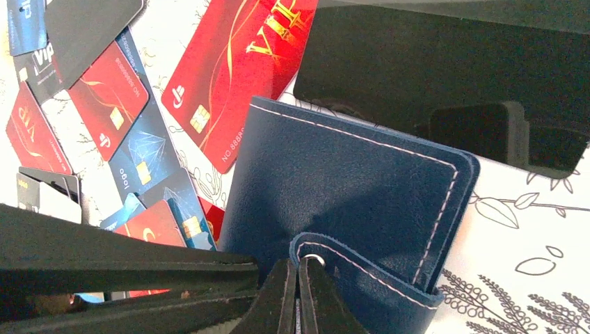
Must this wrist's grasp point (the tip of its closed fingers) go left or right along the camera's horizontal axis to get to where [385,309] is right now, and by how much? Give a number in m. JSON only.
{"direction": "right", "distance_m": 0.023}

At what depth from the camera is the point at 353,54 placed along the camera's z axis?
9.1 cm

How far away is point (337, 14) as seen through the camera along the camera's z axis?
9.2 centimetres

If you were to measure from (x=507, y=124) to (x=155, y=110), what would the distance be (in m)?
0.13

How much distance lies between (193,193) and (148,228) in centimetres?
3.6

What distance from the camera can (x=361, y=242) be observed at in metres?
0.09

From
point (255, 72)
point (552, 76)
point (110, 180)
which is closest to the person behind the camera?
point (552, 76)

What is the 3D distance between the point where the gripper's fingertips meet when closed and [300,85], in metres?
0.06

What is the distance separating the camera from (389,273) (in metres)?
0.08

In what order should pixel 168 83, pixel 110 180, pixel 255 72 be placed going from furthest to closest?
pixel 110 180, pixel 168 83, pixel 255 72

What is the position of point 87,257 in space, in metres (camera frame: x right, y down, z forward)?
(-0.052, 0.022, 0.074)

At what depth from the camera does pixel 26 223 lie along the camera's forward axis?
0.247 ft

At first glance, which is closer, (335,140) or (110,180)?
(335,140)

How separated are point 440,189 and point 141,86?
132mm

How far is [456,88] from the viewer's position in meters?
0.08

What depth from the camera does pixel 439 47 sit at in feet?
0.27

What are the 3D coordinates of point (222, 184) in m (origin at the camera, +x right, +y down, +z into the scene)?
(-0.030, 0.006, 0.122)

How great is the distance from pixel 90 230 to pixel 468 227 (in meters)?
0.10

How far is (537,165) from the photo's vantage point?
74 mm

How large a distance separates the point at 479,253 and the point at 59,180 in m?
0.22

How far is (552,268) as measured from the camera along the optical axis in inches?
2.97

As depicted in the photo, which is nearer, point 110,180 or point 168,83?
point 168,83

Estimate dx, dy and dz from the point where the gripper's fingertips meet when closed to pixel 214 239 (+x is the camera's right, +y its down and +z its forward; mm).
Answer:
(-37, -4, 32)

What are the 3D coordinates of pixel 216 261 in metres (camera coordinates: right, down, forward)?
(-0.025, 0.028, 0.092)

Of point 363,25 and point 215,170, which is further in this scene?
point 215,170

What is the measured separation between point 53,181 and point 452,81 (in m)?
0.22

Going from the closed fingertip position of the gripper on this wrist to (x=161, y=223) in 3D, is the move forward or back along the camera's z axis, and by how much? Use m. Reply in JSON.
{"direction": "forward", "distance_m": 0.044}
